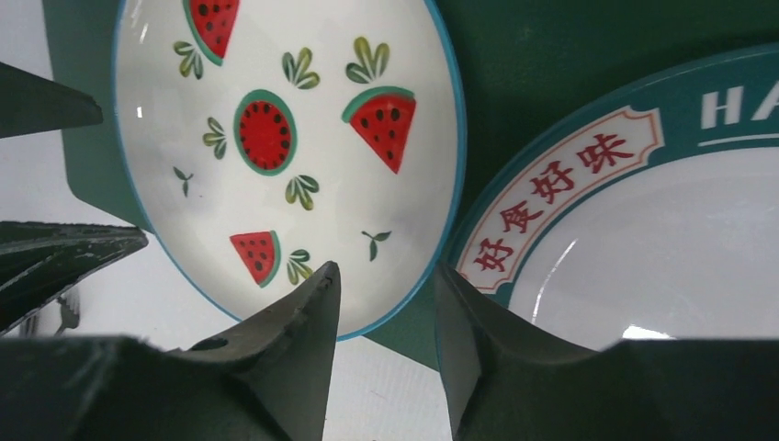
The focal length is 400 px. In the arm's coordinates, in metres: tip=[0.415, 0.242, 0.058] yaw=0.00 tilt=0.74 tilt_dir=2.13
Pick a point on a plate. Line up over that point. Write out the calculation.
Plate: pixel (290, 112)
Going straight down, the gripper lands at: (412, 251)
Gap right in the picture ~ -0.065 m
Gap up in the picture ~ 0.057 m
Picture right, in the arm's axes = (cos(yaw), sin(yaw)) = (cos(0.00), sin(0.00)) = (1.000, 0.000)
Picture up, in the arm's axes = (-sin(yaw), cos(yaw)) = (0.000, 1.000)
Move = gap right * picture right + gap up * picture up = -0.065 * (1.000, 0.000) + 0.057 * (0.000, 1.000) = (-0.065, 0.057) m
Goal = tip + move = (0.415, 0.242) + (-0.065, 0.057) = (0.350, 0.299) m
Length of the move = sqrt((-0.065)**2 + 0.057**2) = 0.086 m
Lined up to begin with (within 0.02 m)? 0.086 >= 0.02, so no
